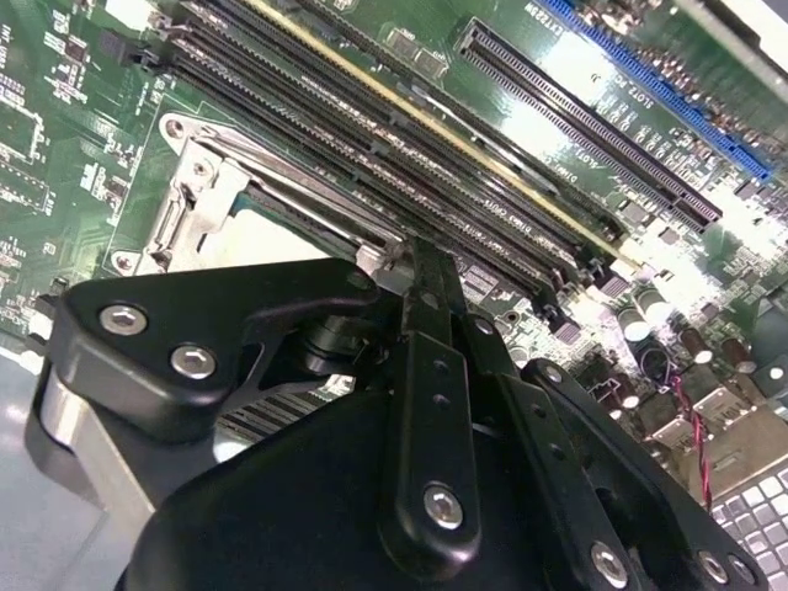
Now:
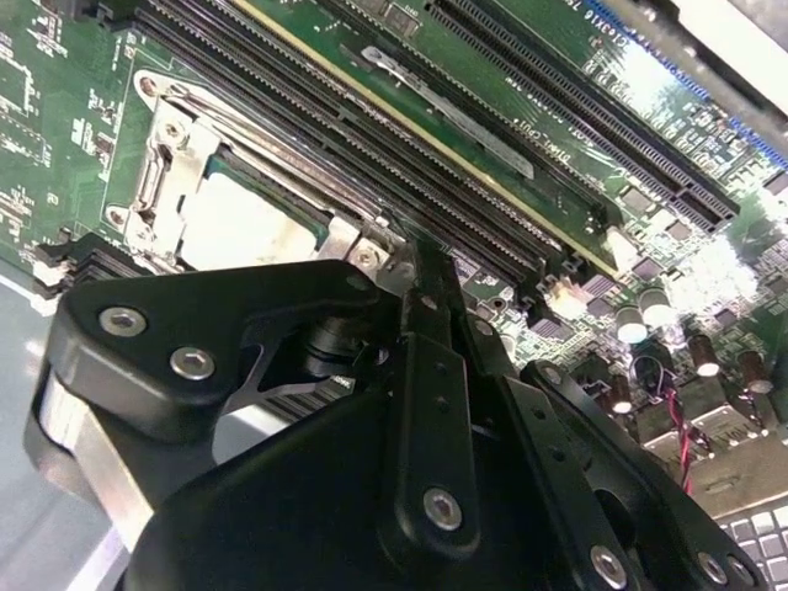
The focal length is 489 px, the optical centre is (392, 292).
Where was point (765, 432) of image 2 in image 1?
[754, 408]
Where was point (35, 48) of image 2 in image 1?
[50, 95]
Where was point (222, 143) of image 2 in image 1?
[251, 180]
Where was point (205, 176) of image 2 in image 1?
[230, 214]
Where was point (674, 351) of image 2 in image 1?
[667, 346]
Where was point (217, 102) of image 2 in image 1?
[246, 142]
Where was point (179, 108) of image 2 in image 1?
[208, 148]
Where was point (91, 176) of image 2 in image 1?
[98, 222]
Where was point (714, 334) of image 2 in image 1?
[701, 326]
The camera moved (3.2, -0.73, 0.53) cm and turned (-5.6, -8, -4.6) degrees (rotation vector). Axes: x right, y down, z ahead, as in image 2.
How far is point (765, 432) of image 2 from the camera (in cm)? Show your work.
In image 1: (754, 408)
Lens distortion: small
With the camera's turn undone = (754, 408) rotated by (5.6, 8, 4.6) degrees = (852, 404)
Disparity in x = 852 - 765 = 87 px
Pixels from centre = 852 - 392 = 460 px
Depth = (focal length * move right - pixels from centre * move ahead) / disparity = (489 * 3.2 - 460 * 0.53) / 87 = (1564.8 - 243.8) / 87 = 1321 / 87 = 15.2 cm
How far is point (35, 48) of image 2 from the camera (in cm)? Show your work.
In image 1: (50, 95)
Lens distortion: small
With the camera's turn undone = (50, 95) rotated by (5.6, 8, 4.6) degrees = (148, 32)
Disparity in x = 148 - 35 = 113 px
Pixels from centre = 148 - 392 = -244 px
Depth = (focal length * move right - pixels from centre * move ahead) / disparity = (489 * 3.2 - (-244) * 0.53) / 113 = (1564.8 - (-129.32)) / 113 = 1694.12 / 113 = 15.0 cm
